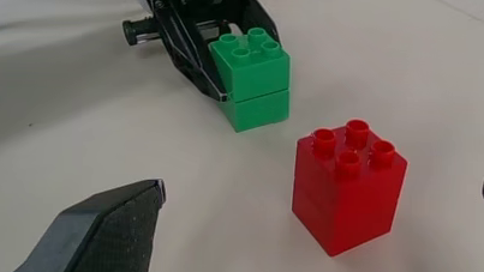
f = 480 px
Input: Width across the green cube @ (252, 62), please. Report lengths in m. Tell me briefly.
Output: The real width of the green cube @ (252, 62) is roughly 0.036 m.
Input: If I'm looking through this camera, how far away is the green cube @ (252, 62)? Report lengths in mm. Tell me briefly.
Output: The distance from the camera to the green cube @ (252, 62) is 237 mm.
